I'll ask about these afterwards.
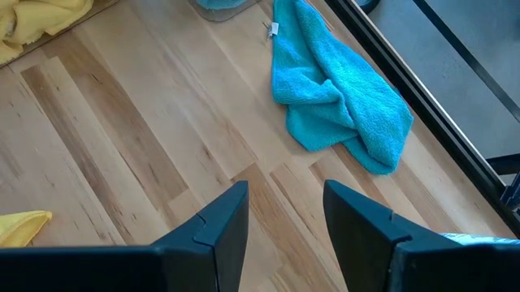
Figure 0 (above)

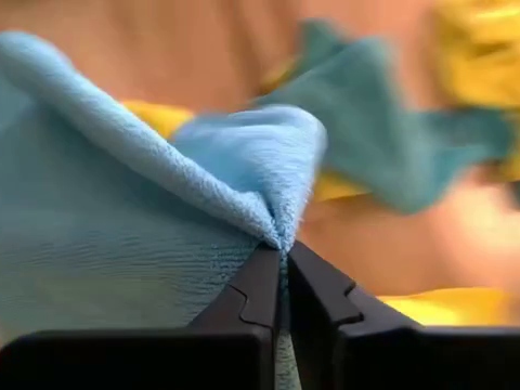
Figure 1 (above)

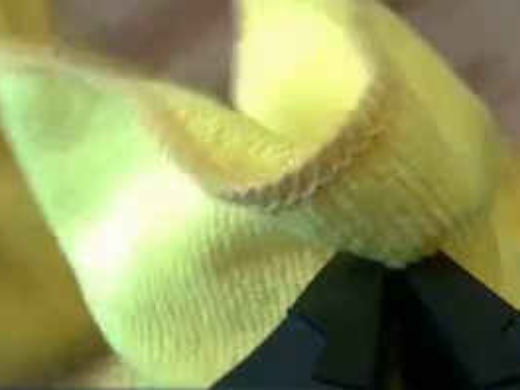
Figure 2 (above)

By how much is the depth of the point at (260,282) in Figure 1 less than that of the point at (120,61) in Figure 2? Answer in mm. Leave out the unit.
311
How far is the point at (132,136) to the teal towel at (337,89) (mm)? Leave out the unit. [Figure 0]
256
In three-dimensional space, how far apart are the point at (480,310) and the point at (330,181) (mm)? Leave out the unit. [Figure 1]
222
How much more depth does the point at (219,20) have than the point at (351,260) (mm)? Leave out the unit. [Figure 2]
312
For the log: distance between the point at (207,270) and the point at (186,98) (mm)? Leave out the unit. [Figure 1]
237
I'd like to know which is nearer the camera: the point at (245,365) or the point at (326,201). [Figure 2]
point at (245,365)
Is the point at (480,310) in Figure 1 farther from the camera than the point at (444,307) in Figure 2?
yes
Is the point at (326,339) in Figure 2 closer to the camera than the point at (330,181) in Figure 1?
yes
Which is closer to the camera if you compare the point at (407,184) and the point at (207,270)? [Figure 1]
point at (207,270)
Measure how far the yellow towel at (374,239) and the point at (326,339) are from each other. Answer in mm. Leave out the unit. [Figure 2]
26
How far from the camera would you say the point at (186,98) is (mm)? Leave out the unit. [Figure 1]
321
